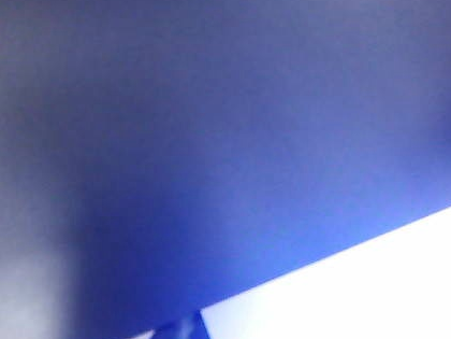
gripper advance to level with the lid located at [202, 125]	36 mm.
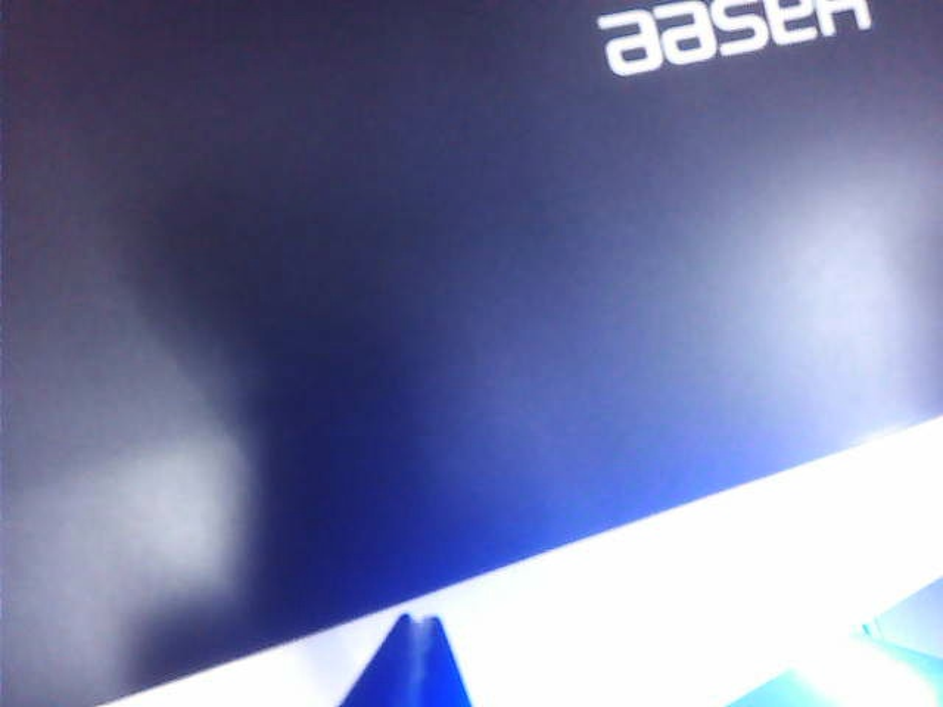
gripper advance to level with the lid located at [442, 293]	19 mm.
